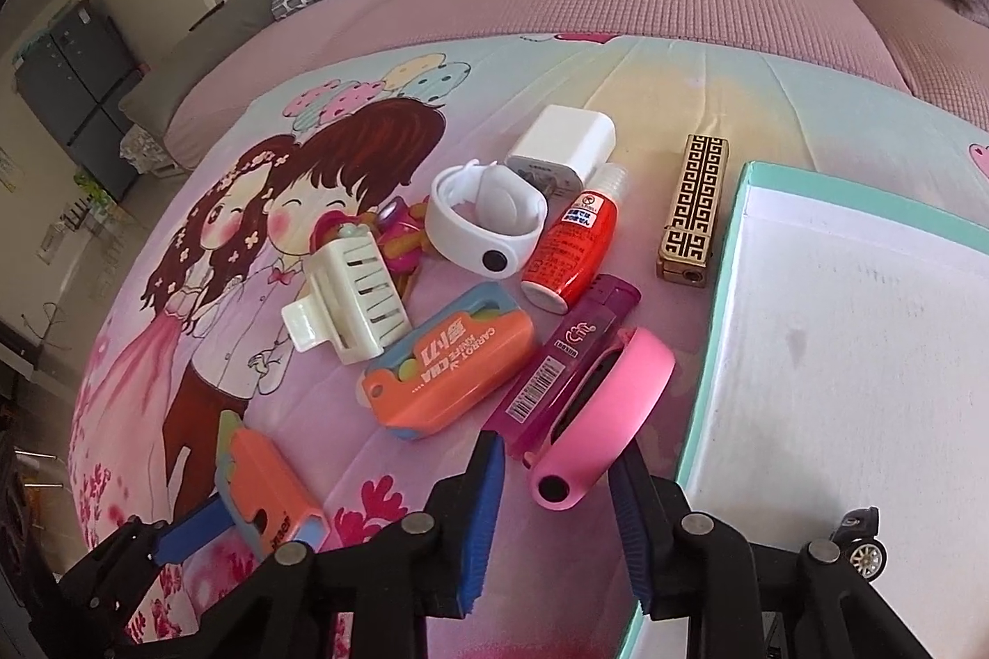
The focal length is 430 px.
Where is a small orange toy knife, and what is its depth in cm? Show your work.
Pixel: (446, 368)
Edge pixels: (376, 420), (522, 309)
Size in pixels = √((522 − 376)² + (420 − 309)²) = 183 px
True size ≈ 7.0 cm
Distance from the camera = focal length × true size ÷ size in pixels = 430 × 7.0 ÷ 183 = 16.4 cm
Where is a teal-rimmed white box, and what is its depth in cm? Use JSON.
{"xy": [892, 362], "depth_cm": 13.0}
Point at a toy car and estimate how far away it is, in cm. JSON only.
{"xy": [860, 543], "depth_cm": 8.4}
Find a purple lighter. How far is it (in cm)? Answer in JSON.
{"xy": [564, 368], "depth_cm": 15.6}
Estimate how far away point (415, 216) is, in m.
0.190
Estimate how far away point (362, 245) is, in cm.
16.8
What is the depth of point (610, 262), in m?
0.180
